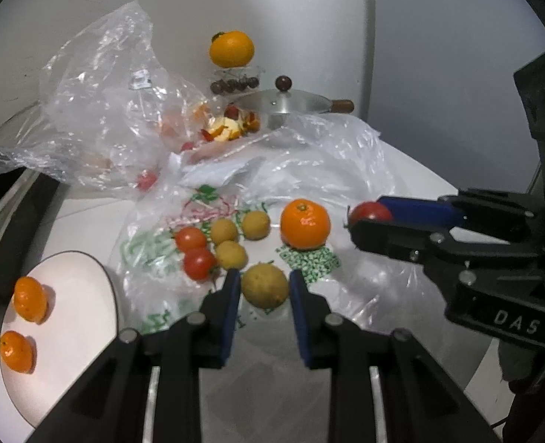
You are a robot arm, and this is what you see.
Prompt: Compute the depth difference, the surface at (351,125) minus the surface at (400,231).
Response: The range offset of the surface at (351,125) beyond the surface at (400,231) is 12.1 centimetres.

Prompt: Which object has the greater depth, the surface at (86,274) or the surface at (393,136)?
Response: In this photo, of the surface at (86,274) and the surface at (393,136), the more distant one is the surface at (393,136).

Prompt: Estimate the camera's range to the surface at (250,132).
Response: The surface at (250,132) sits 35.5 centimetres from the camera.

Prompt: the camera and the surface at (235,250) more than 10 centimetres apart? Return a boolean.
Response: True

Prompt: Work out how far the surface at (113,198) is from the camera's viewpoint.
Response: From the viewpoint of this photo, the surface at (113,198) is 26.8 centimetres away.

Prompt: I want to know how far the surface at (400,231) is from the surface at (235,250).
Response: The surface at (400,231) and the surface at (235,250) sit about 12.5 centimetres from each other.

